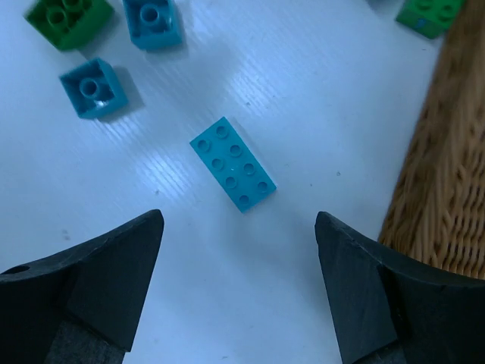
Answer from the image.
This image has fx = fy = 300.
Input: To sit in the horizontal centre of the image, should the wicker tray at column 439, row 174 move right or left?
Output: left
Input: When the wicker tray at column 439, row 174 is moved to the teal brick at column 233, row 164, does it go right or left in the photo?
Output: left
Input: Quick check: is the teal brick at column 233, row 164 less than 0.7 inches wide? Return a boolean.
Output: false
